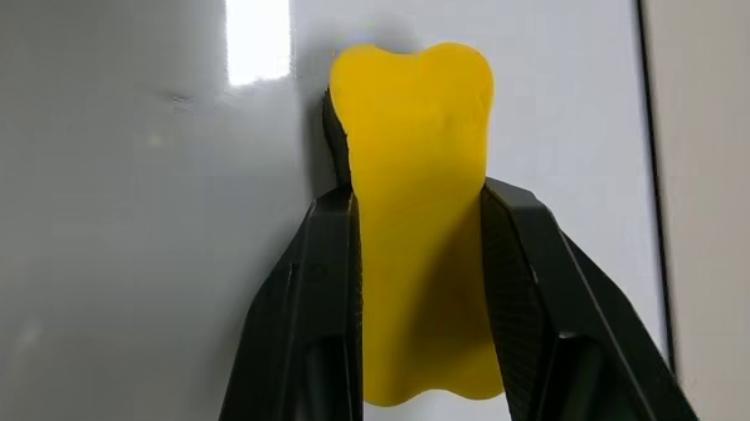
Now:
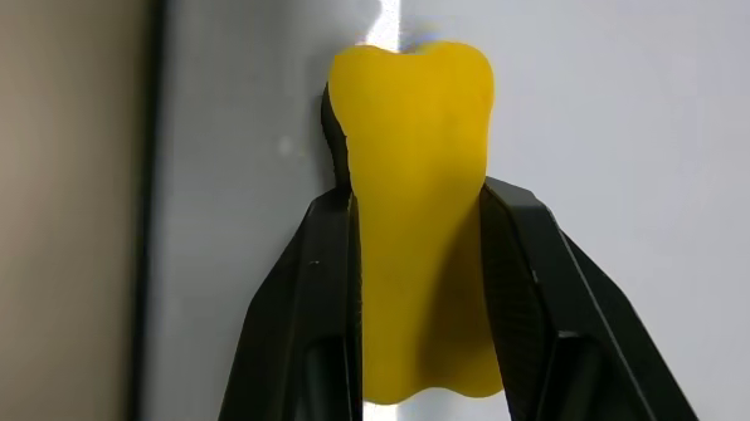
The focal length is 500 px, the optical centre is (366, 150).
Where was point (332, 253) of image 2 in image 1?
on the gripper
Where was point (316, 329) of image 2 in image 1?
on the gripper
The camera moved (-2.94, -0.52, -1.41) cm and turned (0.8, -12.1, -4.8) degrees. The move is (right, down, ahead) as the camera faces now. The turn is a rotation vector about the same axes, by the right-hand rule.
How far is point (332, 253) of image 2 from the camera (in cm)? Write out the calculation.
In image 1: it moves with the camera, so can't triangulate
Depth by eye ≈ 7.2 cm
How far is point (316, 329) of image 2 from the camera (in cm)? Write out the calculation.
In image 1: it moves with the camera, so can't triangulate
Depth by eye ≈ 6.2 cm
